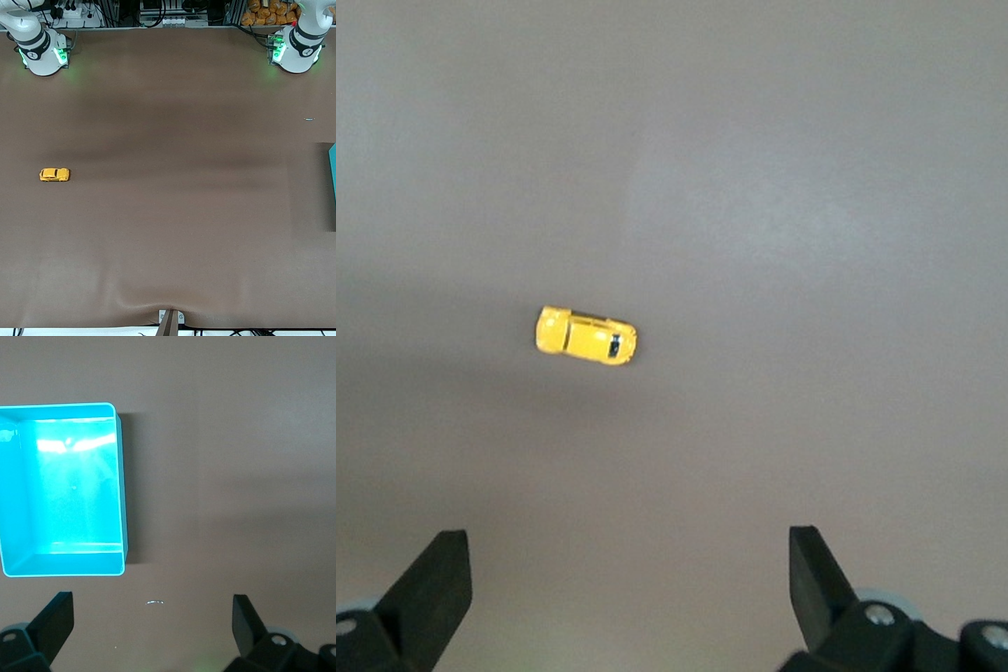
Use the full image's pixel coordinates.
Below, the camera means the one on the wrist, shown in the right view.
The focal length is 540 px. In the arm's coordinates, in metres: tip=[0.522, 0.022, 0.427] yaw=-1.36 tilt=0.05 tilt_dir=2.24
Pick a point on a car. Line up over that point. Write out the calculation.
Car: at (585, 336)
Spot straight below the gripper: (670, 339)
Error right in the image ≈ -0.083 m
Error up in the image ≈ 0.010 m
Image right, in the arm's axes = (cos(yaw), sin(yaw)) = (cos(-1.36), sin(-1.36)) = (0.209, -0.978)
Image up, in the arm's axes = (-sin(yaw), cos(yaw)) = (0.978, 0.209)
Move = error right × image right + error up × image up = -0.083 × (0.209, -0.978) + 0.010 × (0.978, 0.209) = (-0.008, 0.083) m
New position = tip + move = (0.522, 0.022) + (-0.008, 0.083) = (0.514, 0.105) m
Distance to move = √((-0.008)² + 0.083²) = 0.083 m
Already lined up (within 0.02 m)? 0.083 ≥ 0.02, so no
